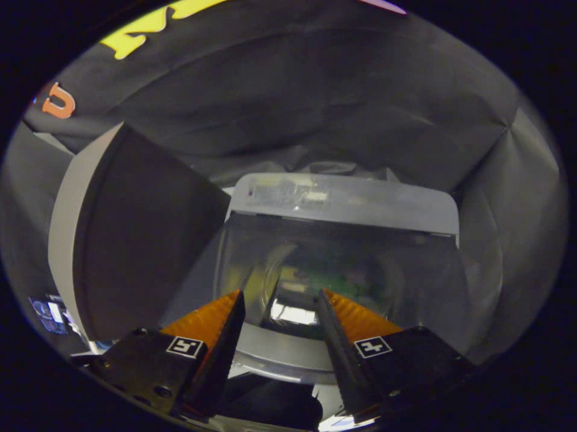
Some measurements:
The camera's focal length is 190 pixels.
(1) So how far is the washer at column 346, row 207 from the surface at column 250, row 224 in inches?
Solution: 6.0
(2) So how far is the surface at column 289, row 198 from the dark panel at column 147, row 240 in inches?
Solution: 8.5
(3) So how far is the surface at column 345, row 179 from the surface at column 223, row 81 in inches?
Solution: 18.7
